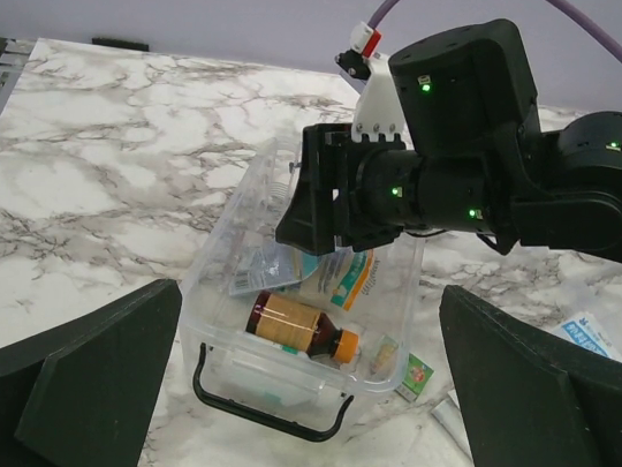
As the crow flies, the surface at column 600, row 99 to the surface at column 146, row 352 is thirty-nine inches.
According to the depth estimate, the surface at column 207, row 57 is twenty-eight inches from the camera.
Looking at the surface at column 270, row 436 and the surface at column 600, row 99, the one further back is the surface at column 600, row 99.
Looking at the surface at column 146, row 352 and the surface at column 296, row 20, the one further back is the surface at column 296, row 20.
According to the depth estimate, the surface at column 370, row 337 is eighteen inches from the camera.
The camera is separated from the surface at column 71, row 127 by twenty-two inches.
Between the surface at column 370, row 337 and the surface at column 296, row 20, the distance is nineteen inches.
